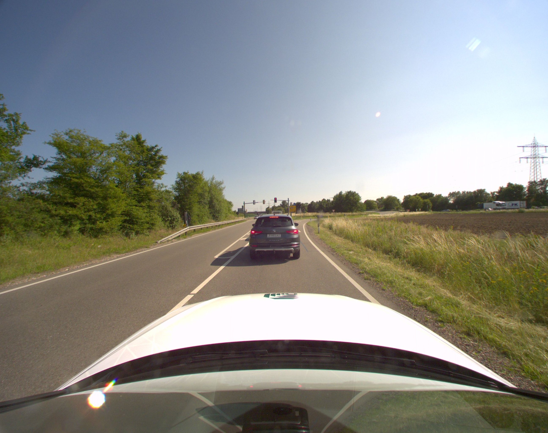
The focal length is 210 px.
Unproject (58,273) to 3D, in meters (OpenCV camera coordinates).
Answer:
(-6.21, 1.63, 5.80)

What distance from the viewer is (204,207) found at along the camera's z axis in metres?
34.0

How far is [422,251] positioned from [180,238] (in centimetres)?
1422

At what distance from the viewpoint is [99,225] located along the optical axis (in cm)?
1144

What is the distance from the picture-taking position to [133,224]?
14.1 metres

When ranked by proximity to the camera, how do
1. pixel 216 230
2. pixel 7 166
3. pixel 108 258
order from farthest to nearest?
1. pixel 216 230
2. pixel 7 166
3. pixel 108 258

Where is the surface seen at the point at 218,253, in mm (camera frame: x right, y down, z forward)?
(-2422, 1552, 8432)

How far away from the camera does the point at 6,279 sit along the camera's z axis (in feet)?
17.7

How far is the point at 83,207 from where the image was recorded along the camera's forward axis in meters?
11.1

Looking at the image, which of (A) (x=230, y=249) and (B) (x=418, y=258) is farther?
(A) (x=230, y=249)

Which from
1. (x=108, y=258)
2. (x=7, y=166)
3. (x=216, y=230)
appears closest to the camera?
(x=108, y=258)

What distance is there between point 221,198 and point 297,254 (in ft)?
116

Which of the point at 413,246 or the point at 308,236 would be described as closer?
the point at 413,246

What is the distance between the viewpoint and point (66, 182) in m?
11.1

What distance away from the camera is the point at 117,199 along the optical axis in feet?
40.5

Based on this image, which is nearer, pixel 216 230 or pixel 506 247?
pixel 506 247

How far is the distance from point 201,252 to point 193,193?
1936cm

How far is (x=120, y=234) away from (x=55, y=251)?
18.7 feet

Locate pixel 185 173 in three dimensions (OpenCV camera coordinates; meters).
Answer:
(-10.99, -4.88, 24.46)

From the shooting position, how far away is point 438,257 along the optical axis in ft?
19.7

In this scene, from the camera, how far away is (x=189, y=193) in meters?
24.9

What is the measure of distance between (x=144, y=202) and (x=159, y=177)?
2749 mm

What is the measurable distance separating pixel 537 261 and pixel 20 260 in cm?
1439
